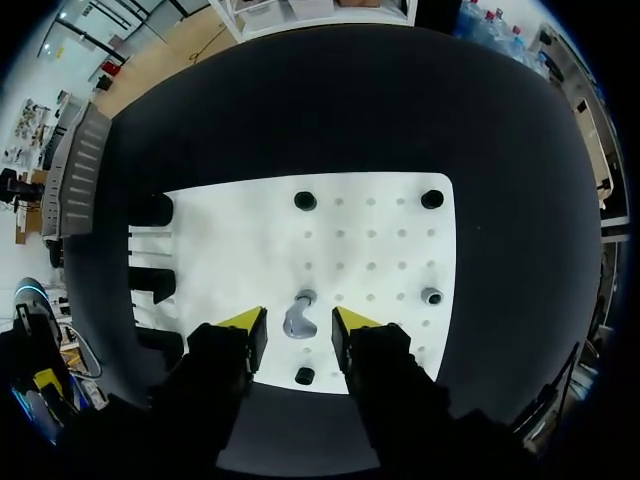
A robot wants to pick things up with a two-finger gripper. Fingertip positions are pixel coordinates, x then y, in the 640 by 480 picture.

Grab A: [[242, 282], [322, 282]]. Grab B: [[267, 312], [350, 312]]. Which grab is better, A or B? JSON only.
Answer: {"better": "B", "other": "slips"}

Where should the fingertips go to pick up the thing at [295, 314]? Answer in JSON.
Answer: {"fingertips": [[277, 309], [337, 307]]}

